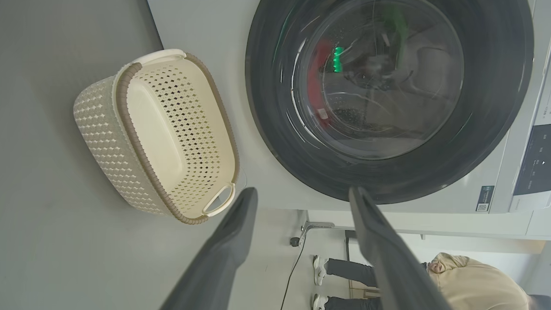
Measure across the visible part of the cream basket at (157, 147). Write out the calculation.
True size ≈ 20.2 cm
Opposite edges: (106, 176), (223, 110)
Size in pixels = √((223 − 106)² + (176 − 110)²) = 134 px
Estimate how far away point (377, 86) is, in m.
0.40
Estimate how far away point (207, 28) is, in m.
0.37
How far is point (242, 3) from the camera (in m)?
0.35
